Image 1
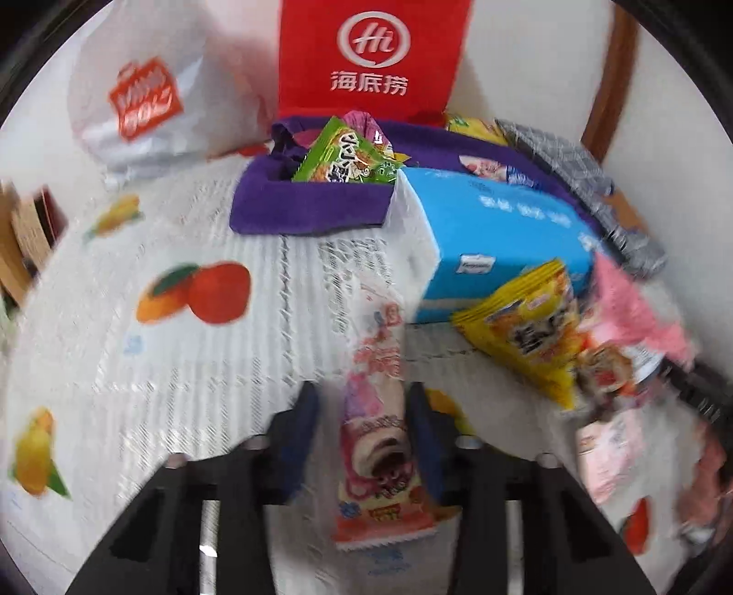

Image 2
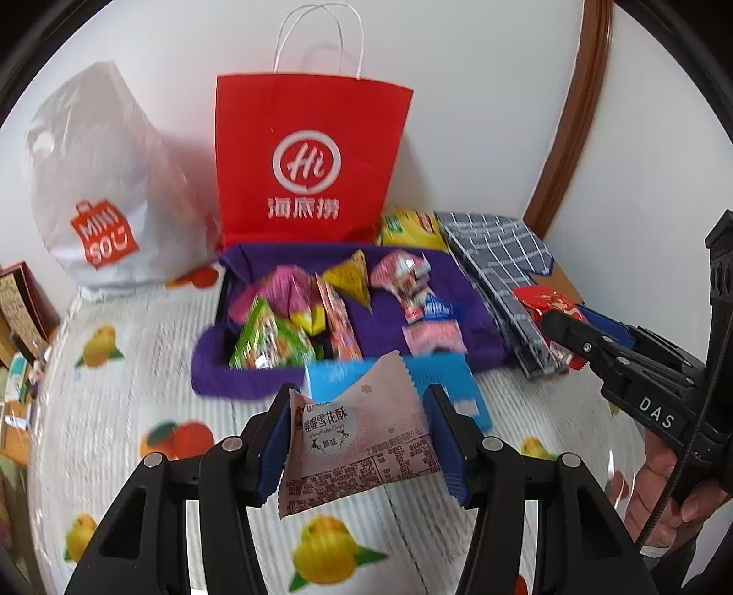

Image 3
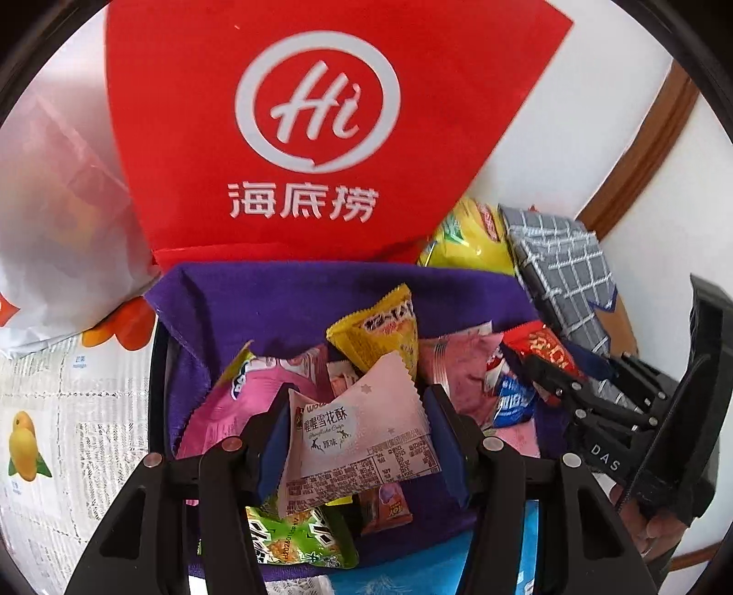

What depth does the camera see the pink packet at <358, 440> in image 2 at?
about 10.0 centimetres
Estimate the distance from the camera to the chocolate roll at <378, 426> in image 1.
about 9.6 centimetres
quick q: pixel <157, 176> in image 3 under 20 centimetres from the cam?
yes
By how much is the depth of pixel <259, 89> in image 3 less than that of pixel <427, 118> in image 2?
30.5 centimetres
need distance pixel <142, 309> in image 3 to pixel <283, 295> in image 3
about 12.7 centimetres
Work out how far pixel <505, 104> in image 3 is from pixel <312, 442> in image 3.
about 20.2 centimetres
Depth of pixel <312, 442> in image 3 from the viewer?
about 10.2 centimetres
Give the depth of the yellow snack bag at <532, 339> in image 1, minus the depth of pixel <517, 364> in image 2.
-22.9 centimetres
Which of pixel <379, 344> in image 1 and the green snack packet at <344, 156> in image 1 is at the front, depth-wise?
pixel <379, 344> in image 1
